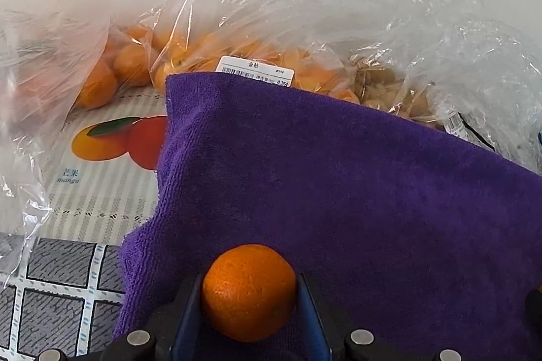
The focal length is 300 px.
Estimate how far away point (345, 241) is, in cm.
16.2
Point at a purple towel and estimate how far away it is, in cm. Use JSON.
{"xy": [420, 231], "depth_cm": 17.2}
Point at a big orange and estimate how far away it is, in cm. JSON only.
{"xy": [250, 284], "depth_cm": 10.2}
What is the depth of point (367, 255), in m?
0.16
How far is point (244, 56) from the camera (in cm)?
21.2
